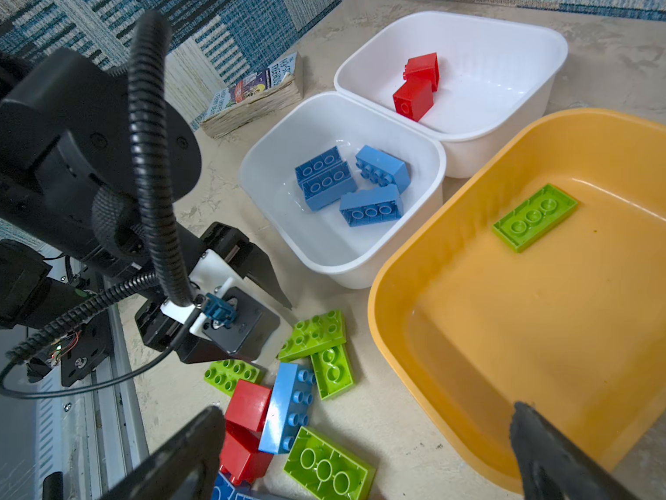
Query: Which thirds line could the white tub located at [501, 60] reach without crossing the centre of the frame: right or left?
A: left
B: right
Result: B: right
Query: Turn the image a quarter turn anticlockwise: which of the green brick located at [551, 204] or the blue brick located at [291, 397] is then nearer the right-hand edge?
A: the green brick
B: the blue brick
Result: B: the blue brick
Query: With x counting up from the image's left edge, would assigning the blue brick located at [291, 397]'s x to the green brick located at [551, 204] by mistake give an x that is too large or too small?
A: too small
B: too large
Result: A: too small
